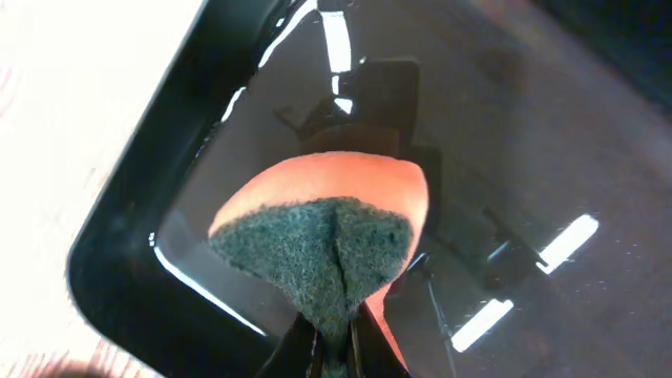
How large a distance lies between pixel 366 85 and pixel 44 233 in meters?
0.165

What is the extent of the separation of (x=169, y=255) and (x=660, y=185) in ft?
0.652

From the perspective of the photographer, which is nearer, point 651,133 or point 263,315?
point 651,133

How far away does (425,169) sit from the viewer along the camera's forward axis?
0.434 ft

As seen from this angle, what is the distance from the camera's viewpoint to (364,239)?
0.079 metres

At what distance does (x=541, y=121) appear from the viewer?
0.405 feet

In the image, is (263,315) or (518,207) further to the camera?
(263,315)

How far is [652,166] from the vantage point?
0.123 metres

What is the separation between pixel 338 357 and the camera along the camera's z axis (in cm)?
7.4

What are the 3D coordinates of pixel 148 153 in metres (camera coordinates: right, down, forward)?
(-0.059, -0.011, 0.108)

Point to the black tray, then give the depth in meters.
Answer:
(504, 126), 0.125 meters

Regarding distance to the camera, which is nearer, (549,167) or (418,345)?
(549,167)

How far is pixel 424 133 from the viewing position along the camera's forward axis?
0.129 m

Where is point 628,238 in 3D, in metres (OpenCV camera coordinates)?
(0.115, 0.020, 0.131)

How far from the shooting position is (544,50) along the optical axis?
117 mm

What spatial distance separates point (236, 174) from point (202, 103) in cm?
3.3

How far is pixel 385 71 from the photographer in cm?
12.4

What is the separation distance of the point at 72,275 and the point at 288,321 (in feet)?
0.279
